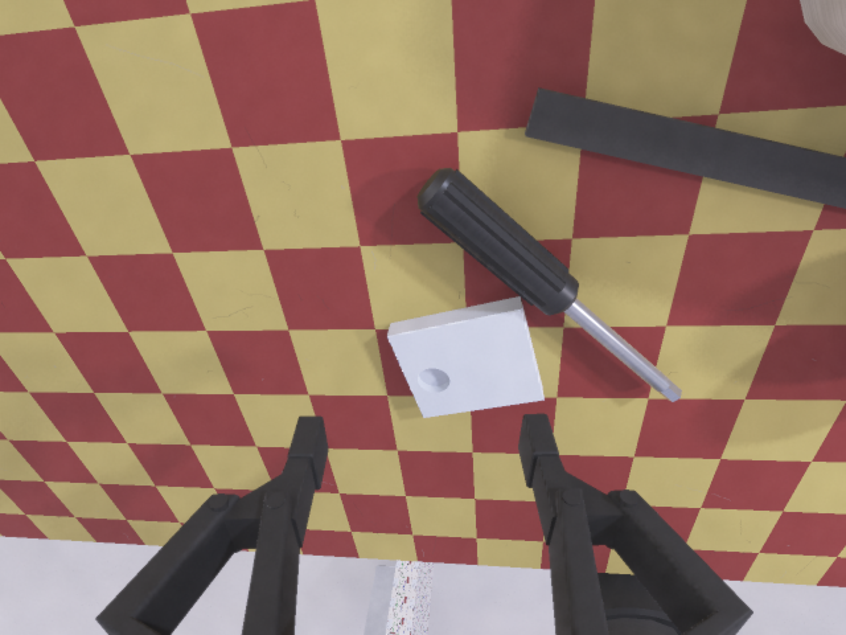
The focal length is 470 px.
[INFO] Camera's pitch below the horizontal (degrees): 55
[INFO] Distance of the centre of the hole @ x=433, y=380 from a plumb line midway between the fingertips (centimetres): 4.2
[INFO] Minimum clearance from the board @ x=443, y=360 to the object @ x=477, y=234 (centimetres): 0.5
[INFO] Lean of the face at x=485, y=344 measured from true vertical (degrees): 90
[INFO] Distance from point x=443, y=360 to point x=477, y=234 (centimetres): 7.3
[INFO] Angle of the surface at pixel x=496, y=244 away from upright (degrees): 83
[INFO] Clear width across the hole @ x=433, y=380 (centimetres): 1.6
